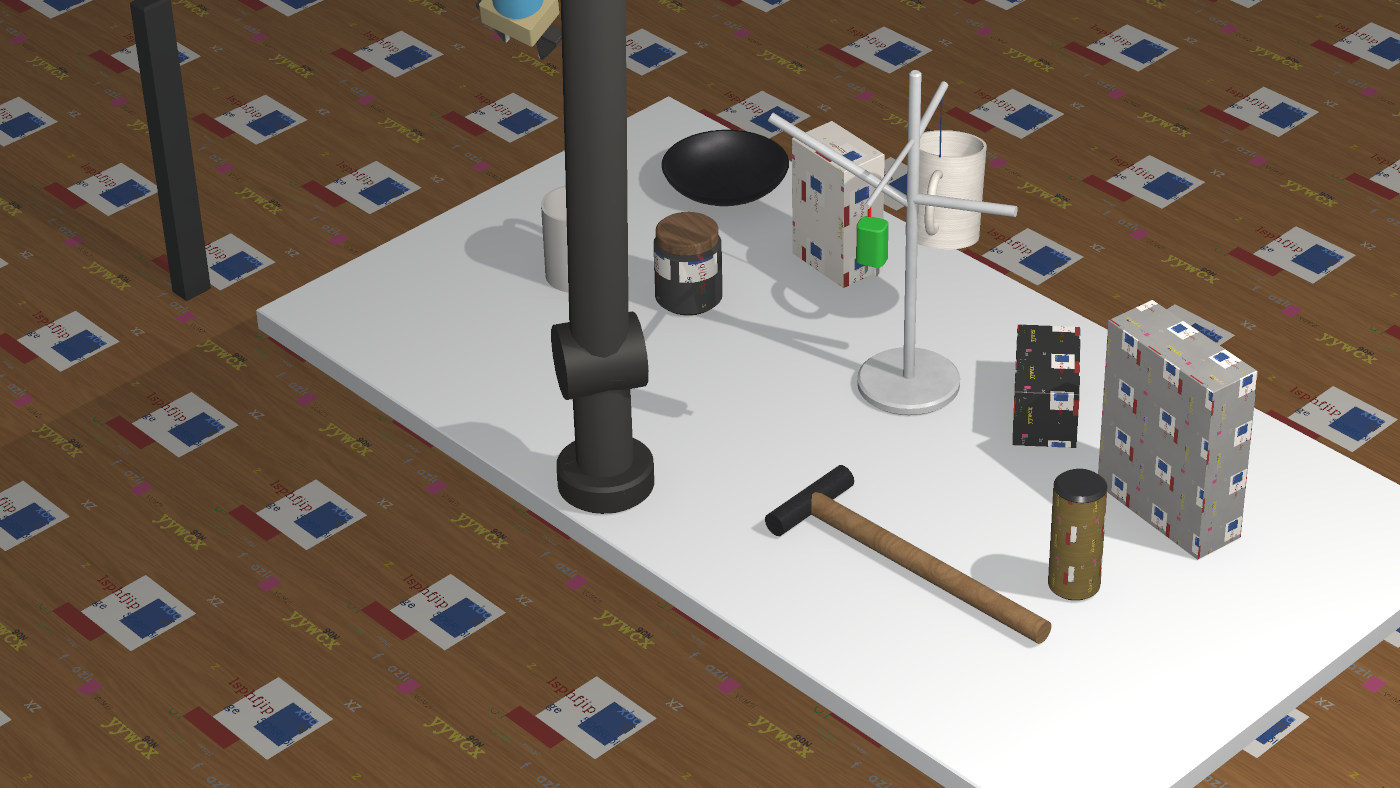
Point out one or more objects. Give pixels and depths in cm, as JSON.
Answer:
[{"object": "box", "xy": [1046, 386], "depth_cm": 337.0}, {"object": "jar", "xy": [688, 263], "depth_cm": 356.3}]

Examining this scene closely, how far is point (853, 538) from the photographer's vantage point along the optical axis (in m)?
3.278

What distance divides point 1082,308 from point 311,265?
116.8 cm

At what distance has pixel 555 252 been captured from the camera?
3.629 meters

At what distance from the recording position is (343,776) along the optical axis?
3935 millimetres

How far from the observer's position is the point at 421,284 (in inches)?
144.68

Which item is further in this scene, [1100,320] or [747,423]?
[1100,320]

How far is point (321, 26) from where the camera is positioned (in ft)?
17.768

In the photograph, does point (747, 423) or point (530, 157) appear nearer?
point (747, 423)

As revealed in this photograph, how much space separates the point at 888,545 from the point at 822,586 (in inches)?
3.19

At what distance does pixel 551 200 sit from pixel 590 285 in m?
0.508

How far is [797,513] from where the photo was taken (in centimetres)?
329.0

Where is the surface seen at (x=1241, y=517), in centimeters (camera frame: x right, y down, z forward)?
(55.5, 12.7, 325.6)

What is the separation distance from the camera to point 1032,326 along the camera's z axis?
345.8 centimetres

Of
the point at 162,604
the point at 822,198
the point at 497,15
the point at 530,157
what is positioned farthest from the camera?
the point at 530,157

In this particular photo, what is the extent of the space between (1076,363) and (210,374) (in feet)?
5.414

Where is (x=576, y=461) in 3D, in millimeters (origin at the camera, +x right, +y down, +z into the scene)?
(-130, 71, 3344)

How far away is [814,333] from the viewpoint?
11.745ft
